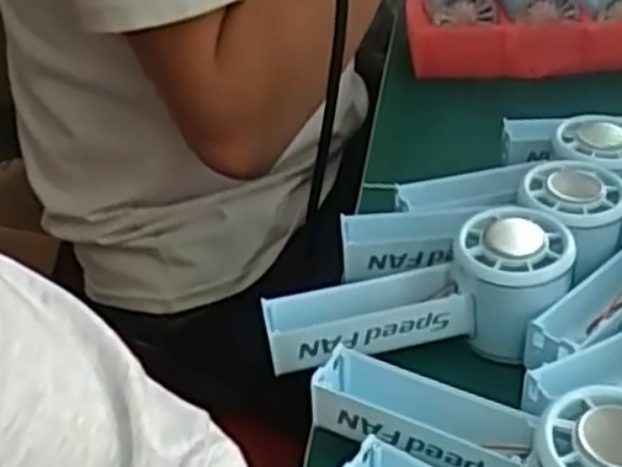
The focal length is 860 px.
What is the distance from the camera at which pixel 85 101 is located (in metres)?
0.647

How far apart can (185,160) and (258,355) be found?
6.30 inches

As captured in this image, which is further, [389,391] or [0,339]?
[389,391]

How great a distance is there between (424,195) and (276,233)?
0.235 metres

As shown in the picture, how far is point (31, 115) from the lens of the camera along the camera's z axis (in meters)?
0.680

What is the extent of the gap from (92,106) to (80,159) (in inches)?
1.70

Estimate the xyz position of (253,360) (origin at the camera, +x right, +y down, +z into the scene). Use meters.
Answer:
(-0.044, 0.098, 0.675)

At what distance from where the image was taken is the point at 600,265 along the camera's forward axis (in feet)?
1.383

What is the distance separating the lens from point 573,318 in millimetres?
409

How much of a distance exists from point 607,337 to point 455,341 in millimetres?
78

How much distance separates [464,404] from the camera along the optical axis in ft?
1.175

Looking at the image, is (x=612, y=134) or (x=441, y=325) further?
(x=612, y=134)

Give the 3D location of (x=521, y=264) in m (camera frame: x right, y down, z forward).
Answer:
(0.098, 0.014, 0.393)

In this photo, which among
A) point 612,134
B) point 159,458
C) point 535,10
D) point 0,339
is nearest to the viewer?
point 0,339

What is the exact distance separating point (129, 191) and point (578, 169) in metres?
0.352

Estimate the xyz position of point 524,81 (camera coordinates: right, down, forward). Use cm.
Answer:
(17.0, -12.0, 66.8)

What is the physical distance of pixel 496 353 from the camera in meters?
0.420

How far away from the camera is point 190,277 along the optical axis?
26.68 inches

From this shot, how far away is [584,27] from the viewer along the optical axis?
65.9cm

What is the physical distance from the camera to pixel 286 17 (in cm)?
49.4

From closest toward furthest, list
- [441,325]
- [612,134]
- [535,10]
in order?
[441,325], [612,134], [535,10]

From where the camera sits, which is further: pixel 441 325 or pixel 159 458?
pixel 441 325

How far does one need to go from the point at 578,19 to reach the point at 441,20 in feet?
0.358
